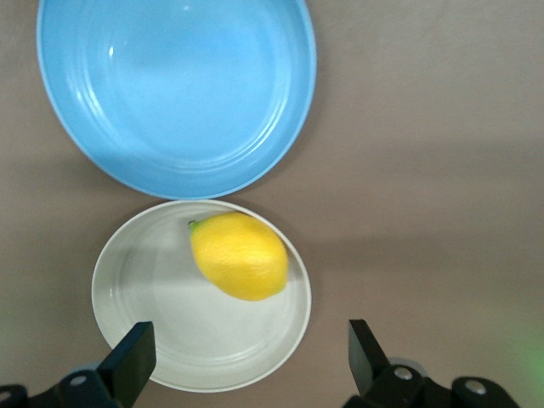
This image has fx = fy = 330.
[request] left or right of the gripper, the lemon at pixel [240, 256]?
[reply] Left
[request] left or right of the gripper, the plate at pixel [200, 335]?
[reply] Left
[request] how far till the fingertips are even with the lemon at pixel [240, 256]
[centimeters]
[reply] Approx. 9.0 cm
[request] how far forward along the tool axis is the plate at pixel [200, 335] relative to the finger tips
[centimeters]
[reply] Approx. 16.1 cm
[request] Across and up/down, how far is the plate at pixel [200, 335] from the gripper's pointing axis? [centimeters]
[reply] 6.3 cm to the left, then 9.2 cm down
